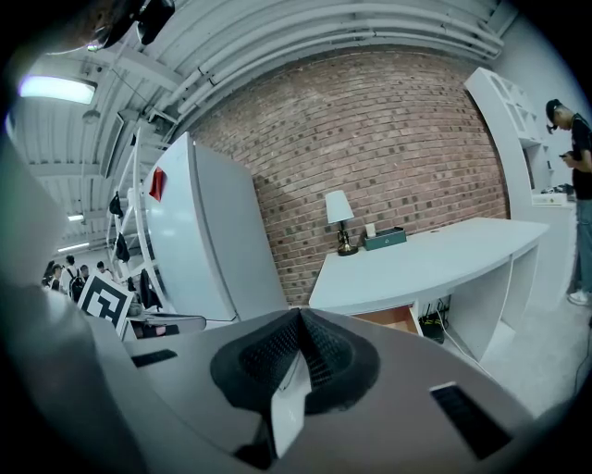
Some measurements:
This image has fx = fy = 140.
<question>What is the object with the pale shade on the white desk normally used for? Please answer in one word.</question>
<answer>Lighting</answer>
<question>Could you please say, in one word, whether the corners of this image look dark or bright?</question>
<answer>Dark</answer>
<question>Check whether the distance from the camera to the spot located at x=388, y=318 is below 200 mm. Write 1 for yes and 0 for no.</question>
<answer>0</answer>
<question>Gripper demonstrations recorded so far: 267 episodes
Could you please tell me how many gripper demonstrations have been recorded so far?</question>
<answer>So far, 267 episodes have been recorded.</answer>
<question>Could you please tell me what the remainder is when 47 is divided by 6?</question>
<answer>The remainder is 5 when 47 is divided by 6.</answer>
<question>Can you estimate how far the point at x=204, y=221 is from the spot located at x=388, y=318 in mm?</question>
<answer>861 mm</answer>
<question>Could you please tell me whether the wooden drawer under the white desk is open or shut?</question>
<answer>It is open.</answer>
